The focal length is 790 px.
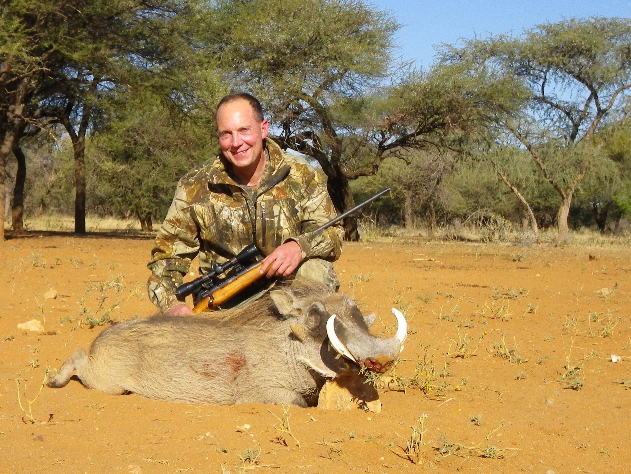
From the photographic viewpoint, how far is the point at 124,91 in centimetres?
1610

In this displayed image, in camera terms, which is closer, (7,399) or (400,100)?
(7,399)

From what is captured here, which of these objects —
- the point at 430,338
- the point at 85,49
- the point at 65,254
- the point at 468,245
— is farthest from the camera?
the point at 468,245

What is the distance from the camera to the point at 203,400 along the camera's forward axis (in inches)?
166

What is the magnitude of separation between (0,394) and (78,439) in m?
0.91

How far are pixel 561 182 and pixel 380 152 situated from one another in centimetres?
634

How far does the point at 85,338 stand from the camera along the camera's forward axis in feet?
18.7

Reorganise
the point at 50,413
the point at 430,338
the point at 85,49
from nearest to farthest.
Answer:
the point at 50,413 < the point at 430,338 < the point at 85,49

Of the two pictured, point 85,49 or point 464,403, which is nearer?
point 464,403

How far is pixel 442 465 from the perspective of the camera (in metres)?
3.30

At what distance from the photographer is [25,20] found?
590 inches

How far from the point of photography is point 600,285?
9304mm

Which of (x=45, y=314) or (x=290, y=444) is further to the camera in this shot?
(x=45, y=314)

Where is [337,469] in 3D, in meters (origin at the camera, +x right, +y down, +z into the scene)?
(0.09, 0.94, 3.20)

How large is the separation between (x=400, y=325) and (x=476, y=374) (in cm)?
136

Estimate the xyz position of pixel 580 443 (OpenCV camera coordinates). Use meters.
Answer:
(1.19, 0.93, 3.61)

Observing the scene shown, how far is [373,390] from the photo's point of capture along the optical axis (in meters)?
4.16

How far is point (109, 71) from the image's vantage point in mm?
15157

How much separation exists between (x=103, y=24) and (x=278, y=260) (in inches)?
484

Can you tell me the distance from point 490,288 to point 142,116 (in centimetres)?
1540

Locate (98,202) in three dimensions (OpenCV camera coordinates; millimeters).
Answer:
(-9337, -1498, 33586)

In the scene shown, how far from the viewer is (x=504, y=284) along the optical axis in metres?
9.28

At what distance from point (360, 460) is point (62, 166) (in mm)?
28967
